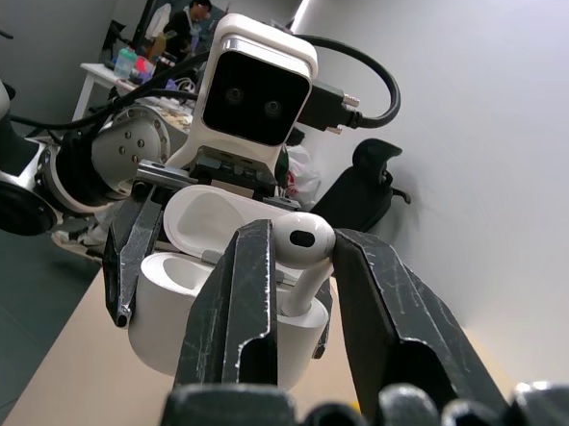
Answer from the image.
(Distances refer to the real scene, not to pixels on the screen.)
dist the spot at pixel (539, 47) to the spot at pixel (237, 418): 124.3 cm
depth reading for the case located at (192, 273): 11.9 cm
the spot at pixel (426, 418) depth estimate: 4.8 cm
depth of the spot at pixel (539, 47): 99.1 cm
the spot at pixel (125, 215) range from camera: 13.6 cm
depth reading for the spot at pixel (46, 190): 29.2 cm
